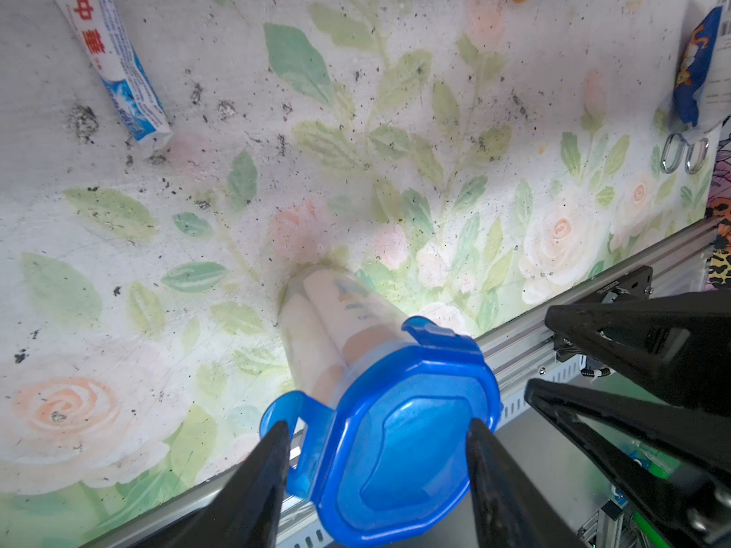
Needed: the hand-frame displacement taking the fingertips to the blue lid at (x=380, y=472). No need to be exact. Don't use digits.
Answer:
Left zero centimetres / down three centimetres / forward one centimetre
